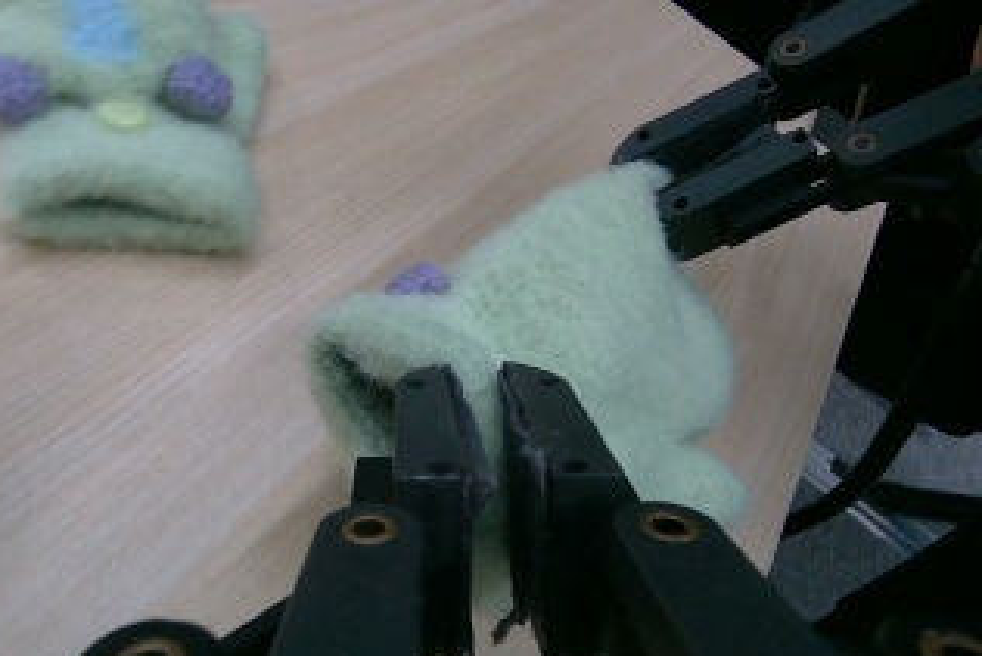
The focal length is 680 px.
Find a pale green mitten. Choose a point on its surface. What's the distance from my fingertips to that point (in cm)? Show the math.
Where the fingertips would meet: at (480, 418), depth ≈ 11.4 cm
Pale green mitten: at (119, 82), depth ≈ 16.6 cm
Forward = object depth − fingertip depth = 16.6 − 11.4 = 5.2 cm
Right of the fingertips ≈ -8.4 cm
Down from the fingertips ≈ -7.9 cm
Straight-line distance = √(forward² + right² + down²) = √(5.2² + (-8.4)² + (-7.9)²) = 12.6 cm
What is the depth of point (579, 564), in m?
0.076
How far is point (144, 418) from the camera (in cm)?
14.3
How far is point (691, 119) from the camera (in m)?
0.160
